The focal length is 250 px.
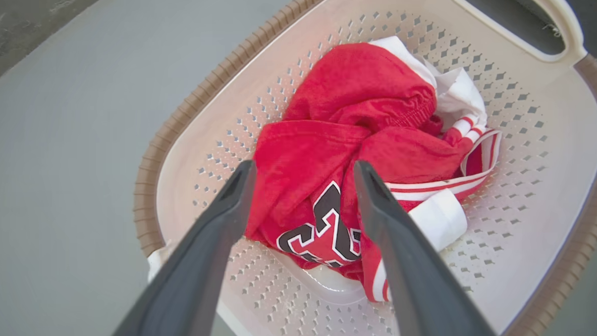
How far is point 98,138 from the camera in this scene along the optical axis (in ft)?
1.011

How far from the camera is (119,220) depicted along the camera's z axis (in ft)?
0.943

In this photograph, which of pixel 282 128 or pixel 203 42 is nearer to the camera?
pixel 282 128

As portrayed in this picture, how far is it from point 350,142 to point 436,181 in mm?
70

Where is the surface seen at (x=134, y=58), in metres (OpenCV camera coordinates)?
(-0.235, -0.157, 0.333)

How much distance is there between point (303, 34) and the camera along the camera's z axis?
0.603ft

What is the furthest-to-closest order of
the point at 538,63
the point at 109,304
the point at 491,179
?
the point at 109,304 > the point at 491,179 > the point at 538,63

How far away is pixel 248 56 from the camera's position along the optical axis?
0.161 m

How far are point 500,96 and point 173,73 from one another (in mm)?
374

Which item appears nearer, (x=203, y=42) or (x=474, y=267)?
(x=474, y=267)

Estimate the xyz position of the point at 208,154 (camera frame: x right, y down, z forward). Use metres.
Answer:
(-0.072, -0.011, 0.194)

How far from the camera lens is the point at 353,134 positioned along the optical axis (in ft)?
0.649

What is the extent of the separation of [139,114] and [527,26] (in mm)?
512

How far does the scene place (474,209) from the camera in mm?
214

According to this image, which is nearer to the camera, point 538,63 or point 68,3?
point 538,63

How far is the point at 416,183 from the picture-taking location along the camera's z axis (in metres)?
0.180

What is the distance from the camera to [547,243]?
0.147 m

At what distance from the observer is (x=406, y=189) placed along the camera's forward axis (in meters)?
0.179

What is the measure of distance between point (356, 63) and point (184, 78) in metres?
0.247

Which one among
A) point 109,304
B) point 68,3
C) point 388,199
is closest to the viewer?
point 388,199

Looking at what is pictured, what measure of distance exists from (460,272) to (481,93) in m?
0.151

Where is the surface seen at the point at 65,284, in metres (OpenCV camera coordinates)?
(-0.267, 0.134, 0.271)

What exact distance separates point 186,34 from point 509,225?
42.9cm
